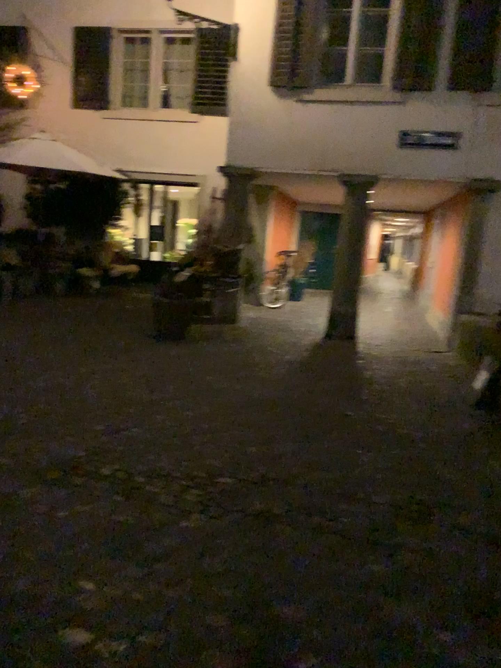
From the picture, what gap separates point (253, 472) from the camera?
10.4ft

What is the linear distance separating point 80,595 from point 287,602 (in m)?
0.74

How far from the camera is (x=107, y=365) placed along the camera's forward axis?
499 cm

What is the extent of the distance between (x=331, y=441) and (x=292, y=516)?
1.18m

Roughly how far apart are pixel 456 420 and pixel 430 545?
2.20 meters

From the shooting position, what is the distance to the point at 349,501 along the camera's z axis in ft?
9.66

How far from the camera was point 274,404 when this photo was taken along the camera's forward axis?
177 inches

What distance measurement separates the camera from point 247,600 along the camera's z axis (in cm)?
203

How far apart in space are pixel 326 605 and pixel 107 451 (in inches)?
63.5

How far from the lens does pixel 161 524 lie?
97.5 inches

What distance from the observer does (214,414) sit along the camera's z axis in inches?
159

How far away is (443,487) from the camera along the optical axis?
10.6ft

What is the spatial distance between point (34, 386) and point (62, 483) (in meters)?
1.63

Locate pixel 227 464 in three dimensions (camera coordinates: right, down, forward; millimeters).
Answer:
(-131, 805, 3221)

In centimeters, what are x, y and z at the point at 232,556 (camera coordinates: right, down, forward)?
(-7, 96, 230)

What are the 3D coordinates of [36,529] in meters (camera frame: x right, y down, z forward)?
(-0.89, 0.85, 2.31)

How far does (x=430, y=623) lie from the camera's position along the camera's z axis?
2.02m
